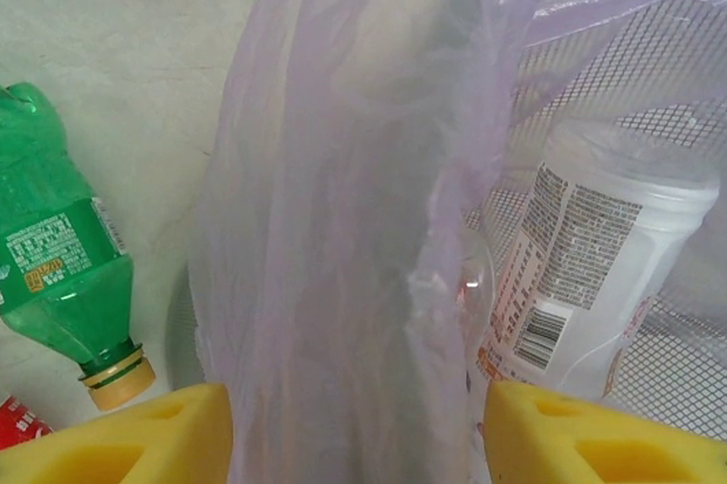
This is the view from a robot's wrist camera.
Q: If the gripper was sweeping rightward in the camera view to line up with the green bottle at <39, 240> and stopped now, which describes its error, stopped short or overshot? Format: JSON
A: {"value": "overshot"}
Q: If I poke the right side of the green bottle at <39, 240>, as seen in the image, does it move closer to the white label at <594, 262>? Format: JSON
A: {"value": "no"}
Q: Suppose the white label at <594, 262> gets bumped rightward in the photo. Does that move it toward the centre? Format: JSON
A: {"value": "no"}
